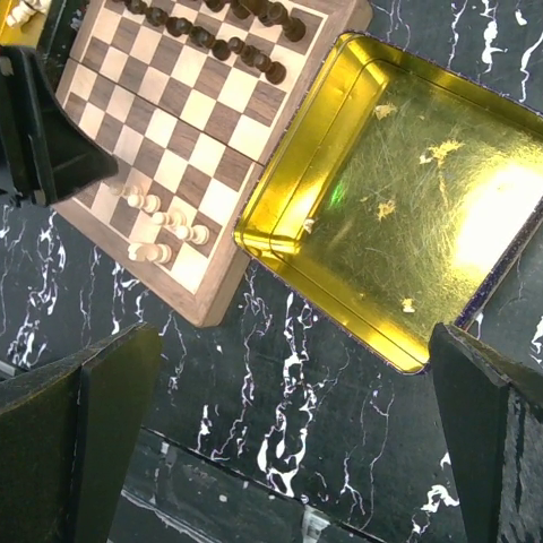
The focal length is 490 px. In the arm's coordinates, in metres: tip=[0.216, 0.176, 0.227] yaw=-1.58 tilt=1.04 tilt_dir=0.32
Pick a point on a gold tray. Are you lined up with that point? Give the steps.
Gold tray: at (416, 175)
Where the gripper would land if it went straight down: (454, 322)
Error right in the picture ≈ -0.021 m
Error up in the picture ≈ 0.104 m
Picture right, in the arm's axes = (cos(yaw), sin(yaw)) = (cos(-1.58), sin(-1.58)) = (-0.009, -1.000)
Picture up, in the arm's axes = (-sin(yaw), cos(yaw)) = (1.000, -0.009)
Move = error right × picture right + error up × picture up = -0.021 × (-0.009, -1.000) + 0.104 × (1.000, -0.009) = (0.104, 0.020) m
Target = tip + move = (0.216, 0.176) + (0.104, 0.020) = (0.320, 0.196) m
Length of the move = √(0.104² + 0.020²) = 0.106 m
Lined up (within 0.02 m)? 0.106 ≥ 0.02, so no
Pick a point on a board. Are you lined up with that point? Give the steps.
Board: at (180, 110)
Where the gripper would land if it went straight down: (454, 322)
Error right in the picture ≈ -0.219 m
Error up in the picture ≈ 0.184 m
Picture right, in the arm's axes = (cos(yaw), sin(yaw)) = (cos(-1.58), sin(-1.58)) = (-0.009, -1.000)
Picture up, in the arm's axes = (-sin(yaw), cos(yaw)) = (1.000, -0.009)
Move = error right × picture right + error up × picture up = -0.219 × (-0.009, -1.000) + 0.184 × (1.000, -0.009) = (0.186, 0.217) m
Target = tip + move = (0.216, 0.176) + (0.186, 0.217) = (0.402, 0.393) m
Length of the move = √(0.186² + 0.217²) = 0.286 m
Lined up (within 0.02 m)? 0.286 ≥ 0.02, so no
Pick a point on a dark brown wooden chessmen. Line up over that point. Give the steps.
Dark brown wooden chessmen: at (293, 27)
Where the gripper would land if it went straight down: (454, 322)
Error right in the picture ≈ -0.102 m
Error up in the picture ≈ 0.221 m
Picture right, in the arm's axes = (cos(yaw), sin(yaw)) = (cos(-1.58), sin(-1.58)) = (-0.009, -1.000)
Picture up, in the arm's axes = (-sin(yaw), cos(yaw)) = (1.000, -0.009)
Move = error right × picture right + error up × picture up = -0.102 × (-0.009, -1.000) + 0.221 × (1.000, -0.009) = (0.222, 0.100) m
Target = tip + move = (0.216, 0.176) + (0.222, 0.100) = (0.438, 0.276) m
Length of the move = √(0.222² + 0.100²) = 0.243 m
Lined up already (within 0.02 m)? 0.243 ≥ 0.02, so no
